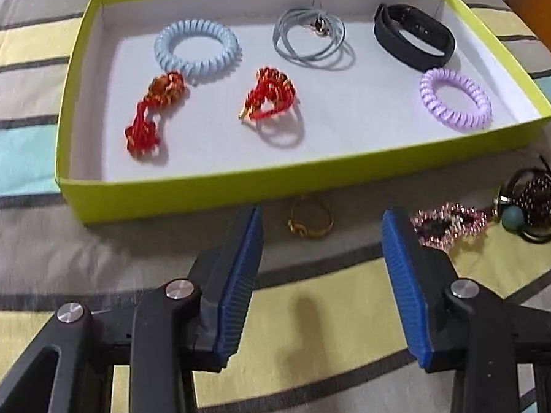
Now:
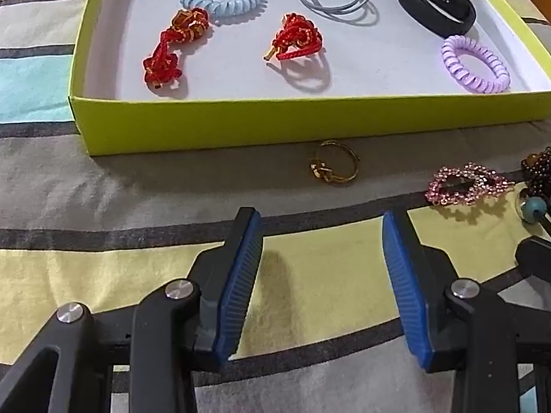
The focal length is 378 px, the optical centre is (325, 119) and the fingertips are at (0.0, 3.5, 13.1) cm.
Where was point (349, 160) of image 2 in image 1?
[324, 214]
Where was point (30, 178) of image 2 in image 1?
[32, 247]
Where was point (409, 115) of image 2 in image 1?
[380, 165]
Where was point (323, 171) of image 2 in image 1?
[299, 227]
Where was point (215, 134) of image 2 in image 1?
[192, 200]
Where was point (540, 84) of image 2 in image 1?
[524, 109]
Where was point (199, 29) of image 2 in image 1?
[175, 93]
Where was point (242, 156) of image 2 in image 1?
[222, 216]
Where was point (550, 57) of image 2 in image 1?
[531, 80]
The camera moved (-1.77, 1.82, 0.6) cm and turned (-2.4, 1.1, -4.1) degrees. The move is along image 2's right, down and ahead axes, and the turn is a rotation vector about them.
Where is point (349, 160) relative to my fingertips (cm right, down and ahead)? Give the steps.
In image 1: (324, 214)
Lens distortion: small
With the camera's turn undone = (324, 214) rotated by (2.4, -1.1, 4.1) degrees = (311, 197)
Parallax in x = 311 - 349 = -38 px
Pixels from centre = 311 - 325 = -14 px
Depth = (focal length * move right - pixels from centre * move ahead) / parallax = (378 * (-1.77) - (-14) * 0.6) / (-38) = (-669.06 - (-8.4)) / (-38) = -660.66 / (-38) = 17.4 cm
Right of the camera = (x - centre x) * depth / focal length = (349 - 325) * 17.4 / 378 = 1.1 cm
Down from the camera = (y - centre y) * depth / focal length = (160 - 119) * 17.4 / 378 = 1.9 cm
Offset = (right, down, depth) - fingertips = (1.1, 1.9, 17.4) - (0.0, 3.5, 13.1) = (1.1, -1.6, 4.3) cm
If I closed now, would that point be between the fingertips? no
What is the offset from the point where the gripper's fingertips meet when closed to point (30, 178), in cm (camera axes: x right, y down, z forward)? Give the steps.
In image 1: (32, 247)
Lens distortion: too large to triangulate
Depth by eye ≈ 11.6 cm
Right of the camera ≈ -11.9 cm
Down from the camera ≈ 2.4 cm
Offset = (right, down, depth) - fingertips = (-11.9, 2.4, 11.6) - (0.0, 3.5, 13.1) = (-11.9, -1.1, -1.5) cm
If I closed now, would that point be between the fingertips? no
